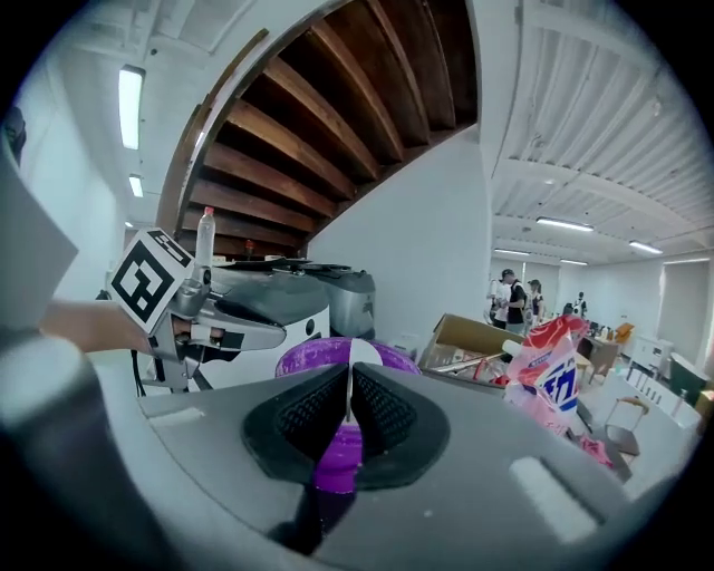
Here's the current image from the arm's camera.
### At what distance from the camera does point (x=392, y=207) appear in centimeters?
134.6 centimetres

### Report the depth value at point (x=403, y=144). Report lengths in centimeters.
117.2 centimetres

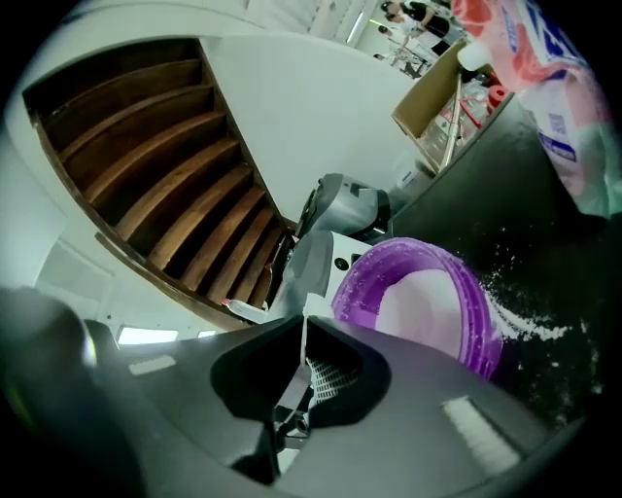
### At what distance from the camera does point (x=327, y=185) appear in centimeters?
90.6 centimetres

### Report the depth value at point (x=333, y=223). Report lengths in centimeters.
91.8 centimetres

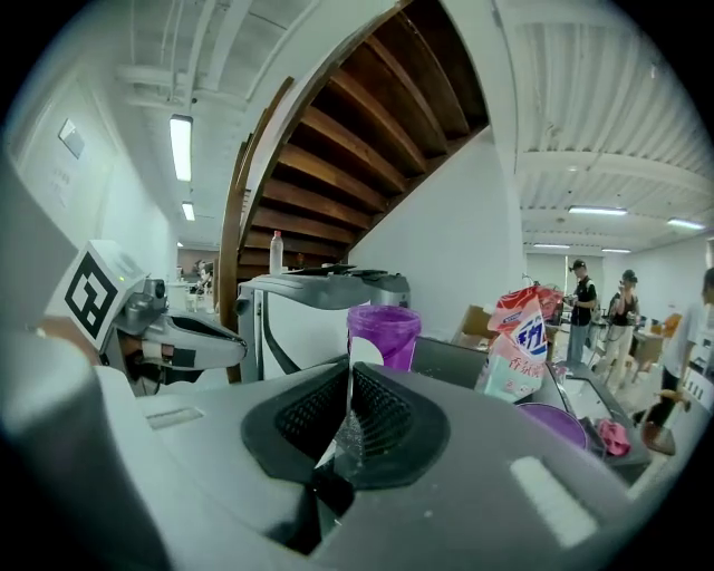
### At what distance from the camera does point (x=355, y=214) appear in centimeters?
165.0 centimetres

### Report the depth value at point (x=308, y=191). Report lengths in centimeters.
124.2 centimetres

